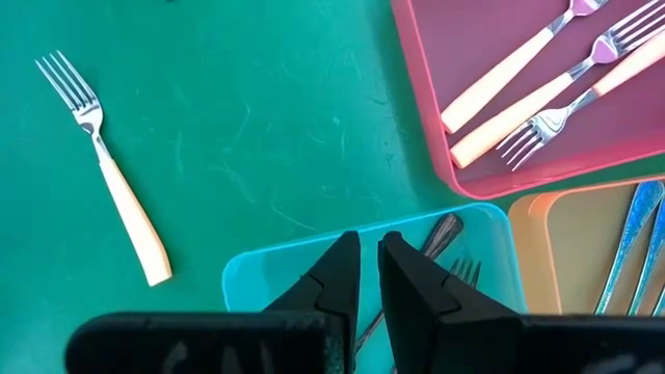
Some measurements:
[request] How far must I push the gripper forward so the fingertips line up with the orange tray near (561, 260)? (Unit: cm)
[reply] 13.6
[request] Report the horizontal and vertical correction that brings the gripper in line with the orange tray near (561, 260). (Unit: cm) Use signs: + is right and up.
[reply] (16.9, -9.2)
